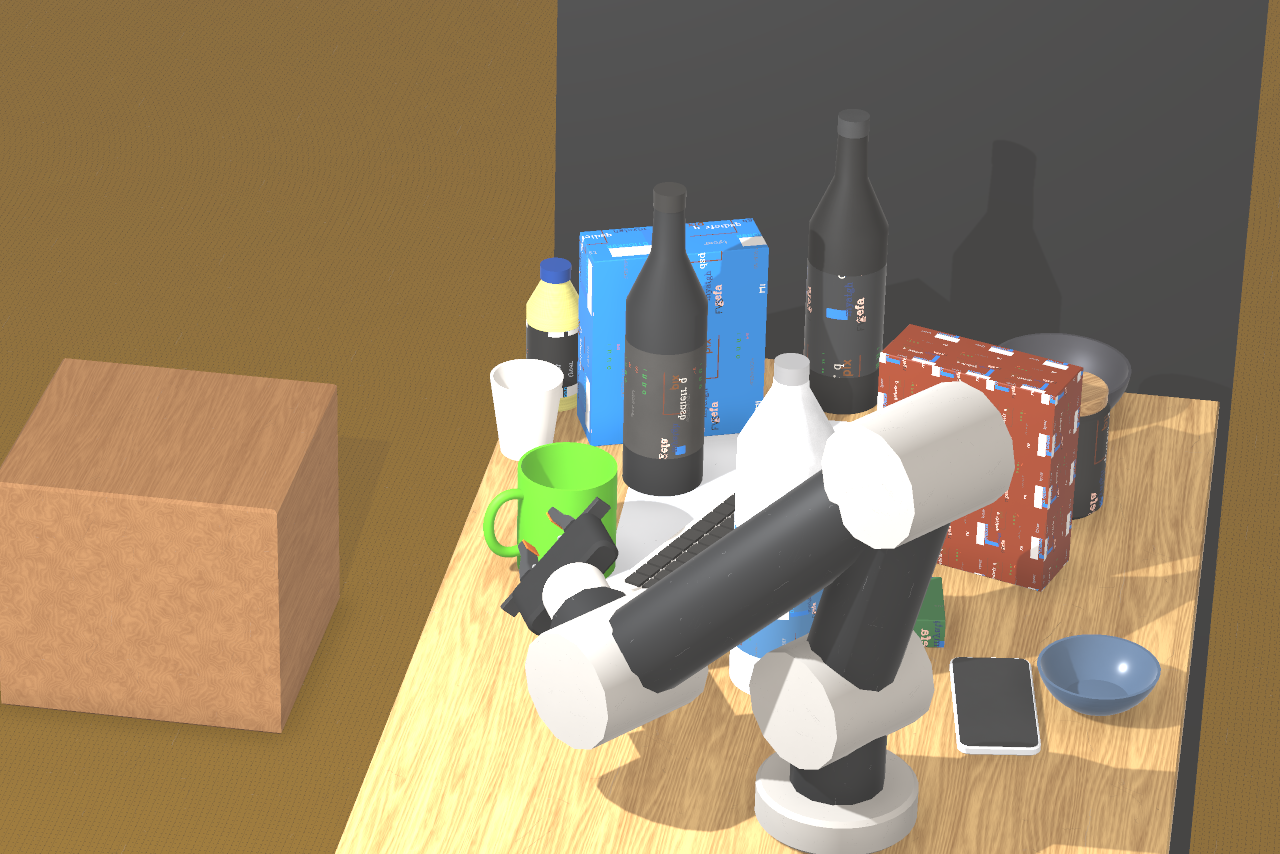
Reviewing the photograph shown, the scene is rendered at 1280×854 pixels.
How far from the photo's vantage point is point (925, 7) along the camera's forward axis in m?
4.542

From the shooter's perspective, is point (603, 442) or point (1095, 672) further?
point (603, 442)

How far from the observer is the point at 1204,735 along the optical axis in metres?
5.712

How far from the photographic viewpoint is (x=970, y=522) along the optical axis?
4211 mm

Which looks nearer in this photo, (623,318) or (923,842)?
(923,842)

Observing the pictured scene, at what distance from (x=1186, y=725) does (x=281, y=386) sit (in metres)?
1.412

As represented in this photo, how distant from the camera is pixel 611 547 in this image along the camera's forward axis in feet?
13.030

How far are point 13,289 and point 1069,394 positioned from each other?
285.8 centimetres

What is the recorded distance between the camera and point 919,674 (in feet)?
12.498

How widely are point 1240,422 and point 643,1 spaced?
2049 mm

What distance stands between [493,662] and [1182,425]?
796 millimetres

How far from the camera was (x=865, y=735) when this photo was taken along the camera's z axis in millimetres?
3789

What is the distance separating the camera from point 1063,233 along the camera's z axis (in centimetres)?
463.4

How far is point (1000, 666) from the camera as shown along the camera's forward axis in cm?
408.0

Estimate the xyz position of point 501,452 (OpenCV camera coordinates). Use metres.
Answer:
(-0.132, 0.024, 4.414)

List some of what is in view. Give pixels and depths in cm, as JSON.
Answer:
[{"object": "phone", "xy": [994, 706], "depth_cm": 402.2}, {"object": "cup", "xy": [525, 404], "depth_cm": 436.0}]

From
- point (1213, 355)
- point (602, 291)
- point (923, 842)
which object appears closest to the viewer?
point (923, 842)

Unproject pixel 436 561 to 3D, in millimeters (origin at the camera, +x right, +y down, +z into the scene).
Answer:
(-265, 175, 6042)
